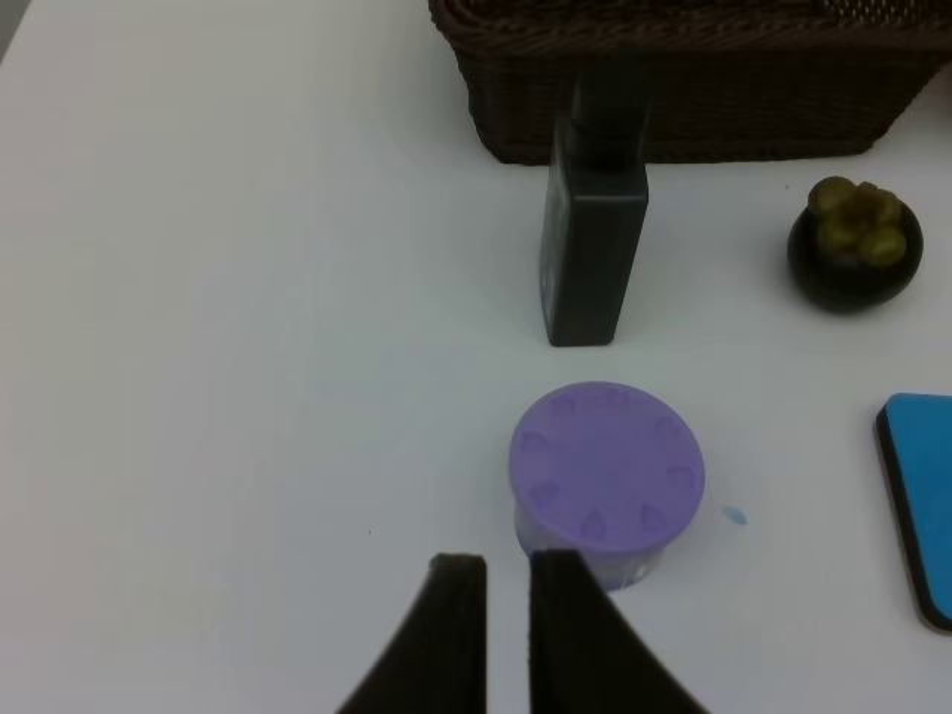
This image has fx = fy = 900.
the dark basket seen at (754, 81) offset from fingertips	right 0.137 metres, then up 0.026 metres, then forward 0.382 metres
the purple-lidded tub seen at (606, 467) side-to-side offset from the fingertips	right 0.045 metres
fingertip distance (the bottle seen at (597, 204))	0.266 metres
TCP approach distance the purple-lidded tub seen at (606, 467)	0.204 metres
